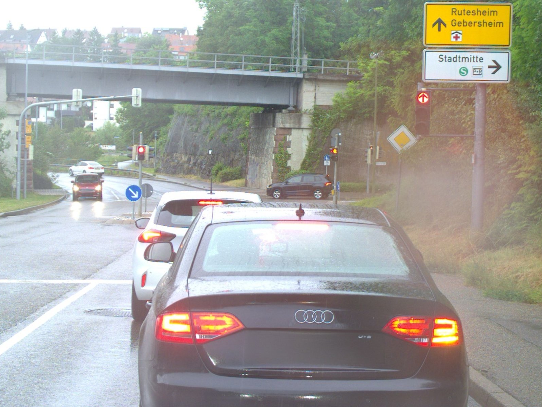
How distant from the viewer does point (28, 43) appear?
75.7 metres

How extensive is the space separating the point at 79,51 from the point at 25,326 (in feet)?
217

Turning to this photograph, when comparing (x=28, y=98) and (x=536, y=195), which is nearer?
(x=536, y=195)

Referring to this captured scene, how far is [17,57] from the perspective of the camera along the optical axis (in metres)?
75.4

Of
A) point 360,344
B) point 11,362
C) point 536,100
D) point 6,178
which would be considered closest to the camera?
point 360,344

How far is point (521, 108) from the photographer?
23512 mm

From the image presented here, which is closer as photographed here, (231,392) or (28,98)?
(231,392)

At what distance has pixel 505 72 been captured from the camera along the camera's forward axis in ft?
69.6

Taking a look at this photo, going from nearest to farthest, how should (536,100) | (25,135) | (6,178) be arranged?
(536,100), (6,178), (25,135)

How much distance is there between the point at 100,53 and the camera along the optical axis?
77.0 meters

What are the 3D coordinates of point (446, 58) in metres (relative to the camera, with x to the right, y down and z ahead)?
(3.20, -2.62, 21.21)

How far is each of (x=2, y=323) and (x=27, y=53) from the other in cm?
6599

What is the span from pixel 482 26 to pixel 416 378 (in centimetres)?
1640

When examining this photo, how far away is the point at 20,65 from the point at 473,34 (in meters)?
59.5

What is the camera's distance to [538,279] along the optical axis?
16.3 metres

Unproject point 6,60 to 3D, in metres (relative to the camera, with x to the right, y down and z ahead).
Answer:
(-17.29, -9.23, 75.43)

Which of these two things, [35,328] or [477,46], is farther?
[477,46]

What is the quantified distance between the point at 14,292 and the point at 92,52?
62.4 metres

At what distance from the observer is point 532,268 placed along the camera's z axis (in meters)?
17.4

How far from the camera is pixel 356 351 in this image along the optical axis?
554cm

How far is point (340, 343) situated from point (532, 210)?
51.3 feet

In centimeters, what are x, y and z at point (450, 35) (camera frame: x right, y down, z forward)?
(327, -304, 2120)

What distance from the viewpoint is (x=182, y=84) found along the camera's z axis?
79786mm
